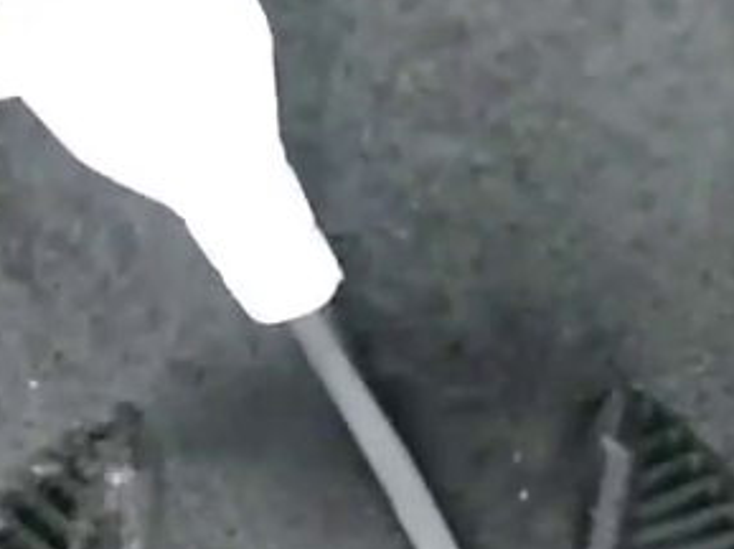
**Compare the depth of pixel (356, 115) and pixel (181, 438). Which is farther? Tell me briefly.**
Probably pixel (181, 438).

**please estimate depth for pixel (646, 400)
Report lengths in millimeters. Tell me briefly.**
124 mm or so.

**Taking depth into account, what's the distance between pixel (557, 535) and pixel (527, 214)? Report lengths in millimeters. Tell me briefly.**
Roughly 44 mm.

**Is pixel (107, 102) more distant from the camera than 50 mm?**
Yes

